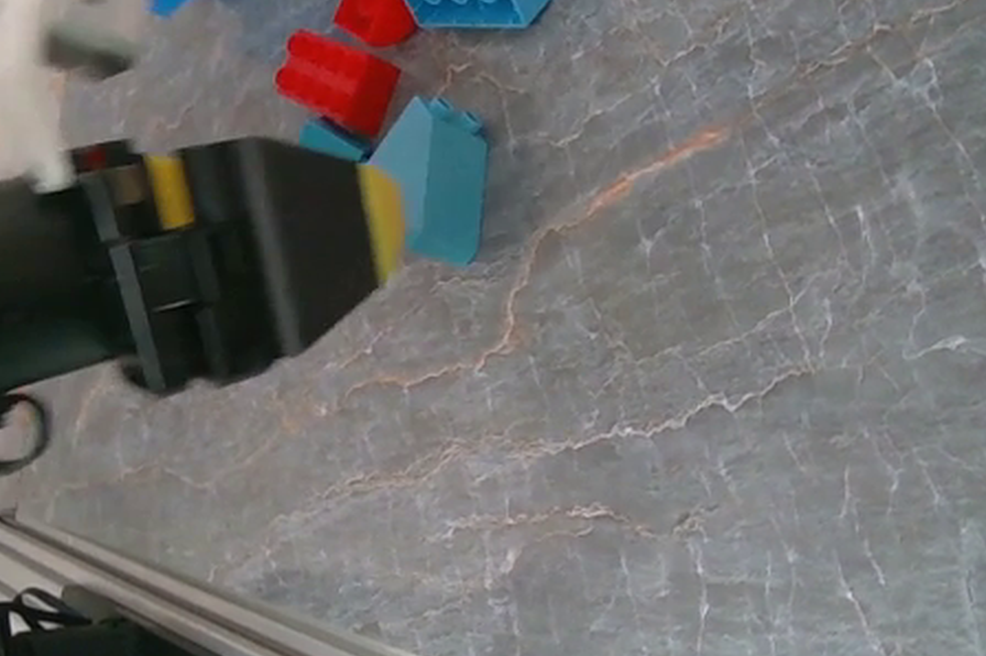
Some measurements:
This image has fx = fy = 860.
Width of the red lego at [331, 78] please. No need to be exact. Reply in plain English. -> Just about 32 millimeters.
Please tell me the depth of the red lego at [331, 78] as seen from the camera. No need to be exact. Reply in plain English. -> It's roughly 386 millimeters from the lens.
